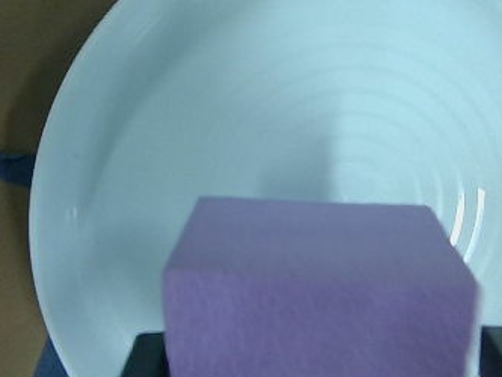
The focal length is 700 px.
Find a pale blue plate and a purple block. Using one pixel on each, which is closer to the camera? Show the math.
Pale blue plate: at (389, 109), depth ≈ 21.6 cm
Purple block: at (315, 335), depth ≈ 13.4 cm
Compare the depths: 13.4 < 21.6
Answer: purple block
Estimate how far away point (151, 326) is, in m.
0.214
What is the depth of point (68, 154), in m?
0.197
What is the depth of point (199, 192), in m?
0.211
